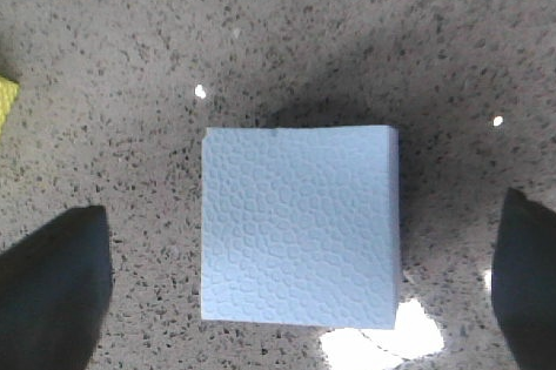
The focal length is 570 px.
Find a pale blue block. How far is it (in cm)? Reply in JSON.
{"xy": [301, 246], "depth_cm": 17.4}
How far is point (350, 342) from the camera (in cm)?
22.7
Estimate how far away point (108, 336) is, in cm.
24.8
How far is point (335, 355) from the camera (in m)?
0.228
